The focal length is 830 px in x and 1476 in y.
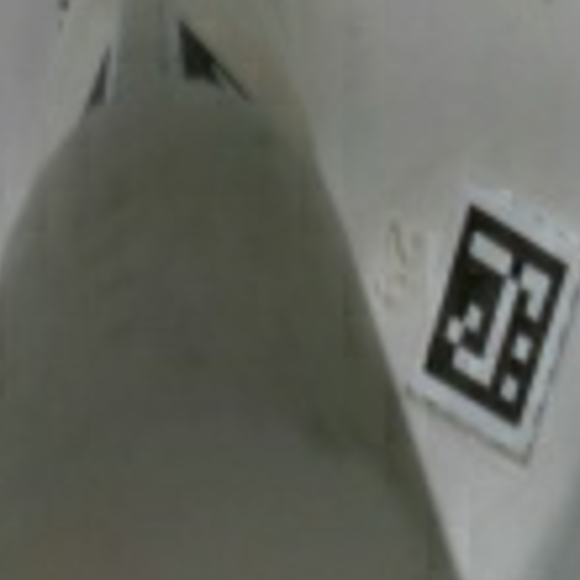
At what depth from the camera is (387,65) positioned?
0.474ft

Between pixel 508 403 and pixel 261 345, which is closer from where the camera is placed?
pixel 261 345

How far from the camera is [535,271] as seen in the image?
0.515 feet

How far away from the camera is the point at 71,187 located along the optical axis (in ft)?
0.244

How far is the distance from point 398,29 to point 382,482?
9.7cm

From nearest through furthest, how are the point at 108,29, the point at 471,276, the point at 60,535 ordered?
the point at 60,535 < the point at 108,29 < the point at 471,276

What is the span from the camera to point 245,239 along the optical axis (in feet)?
0.210

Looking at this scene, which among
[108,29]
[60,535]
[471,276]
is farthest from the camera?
[471,276]

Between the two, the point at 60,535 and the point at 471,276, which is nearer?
the point at 60,535

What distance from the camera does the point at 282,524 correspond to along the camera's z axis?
2.01 inches

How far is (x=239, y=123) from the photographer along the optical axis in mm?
78

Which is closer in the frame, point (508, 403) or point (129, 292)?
point (129, 292)

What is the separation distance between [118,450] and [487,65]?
110mm

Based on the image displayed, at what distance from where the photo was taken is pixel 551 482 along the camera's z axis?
0.168 metres

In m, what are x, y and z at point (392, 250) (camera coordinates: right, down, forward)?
(0.019, -0.004, 0.153)

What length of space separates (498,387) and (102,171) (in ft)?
0.348

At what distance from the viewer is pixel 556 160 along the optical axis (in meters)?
0.152

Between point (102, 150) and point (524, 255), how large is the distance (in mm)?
101

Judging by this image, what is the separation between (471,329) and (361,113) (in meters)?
0.032

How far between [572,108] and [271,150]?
0.090m

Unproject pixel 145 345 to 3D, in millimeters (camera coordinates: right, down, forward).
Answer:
(-10, 2, 55)

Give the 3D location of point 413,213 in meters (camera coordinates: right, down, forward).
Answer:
(0.022, -0.008, 0.152)

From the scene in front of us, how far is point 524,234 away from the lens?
0.155 meters
